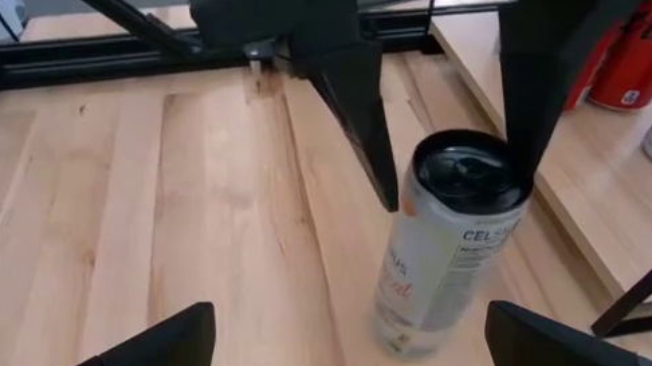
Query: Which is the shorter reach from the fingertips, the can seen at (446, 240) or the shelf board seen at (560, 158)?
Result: can
